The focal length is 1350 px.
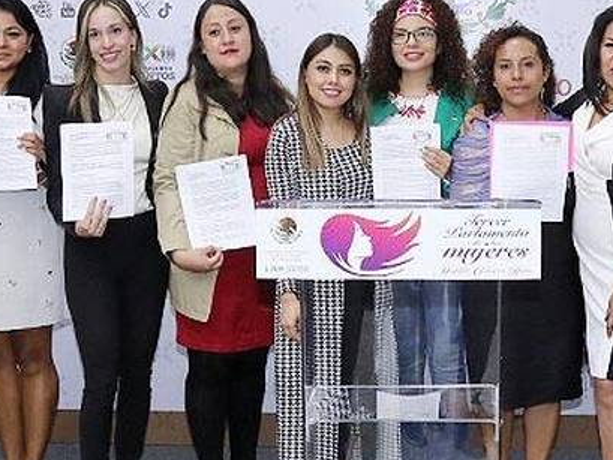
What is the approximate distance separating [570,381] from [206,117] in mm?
1436

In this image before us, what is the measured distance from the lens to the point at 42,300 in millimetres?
4525

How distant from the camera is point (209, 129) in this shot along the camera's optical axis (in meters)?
4.28

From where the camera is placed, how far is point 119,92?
4.39 meters

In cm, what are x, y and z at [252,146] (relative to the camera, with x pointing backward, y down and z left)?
(-431, -27, 17)

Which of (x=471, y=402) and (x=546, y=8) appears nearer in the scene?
(x=471, y=402)

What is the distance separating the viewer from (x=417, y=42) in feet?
13.5

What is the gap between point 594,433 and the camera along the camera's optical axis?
18.0 ft

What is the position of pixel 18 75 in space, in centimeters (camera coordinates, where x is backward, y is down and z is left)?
(-446, -49, 91)

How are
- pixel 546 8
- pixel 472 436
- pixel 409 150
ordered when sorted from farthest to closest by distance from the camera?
pixel 546 8 > pixel 409 150 > pixel 472 436

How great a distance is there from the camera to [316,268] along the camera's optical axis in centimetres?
295

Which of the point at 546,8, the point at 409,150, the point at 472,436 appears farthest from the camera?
the point at 546,8

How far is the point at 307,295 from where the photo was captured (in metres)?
3.25

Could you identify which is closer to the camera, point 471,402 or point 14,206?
point 471,402

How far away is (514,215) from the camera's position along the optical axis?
2.89m

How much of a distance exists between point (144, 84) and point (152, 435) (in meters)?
1.82

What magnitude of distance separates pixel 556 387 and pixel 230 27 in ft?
5.05

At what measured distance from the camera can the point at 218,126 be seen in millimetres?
4282

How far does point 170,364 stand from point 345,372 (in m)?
2.57

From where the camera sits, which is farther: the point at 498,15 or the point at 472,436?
the point at 498,15

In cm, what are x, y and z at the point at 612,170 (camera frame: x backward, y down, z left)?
(-400, -18, -92)

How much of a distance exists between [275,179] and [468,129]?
2.00 ft

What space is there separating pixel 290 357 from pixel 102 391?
61 centimetres
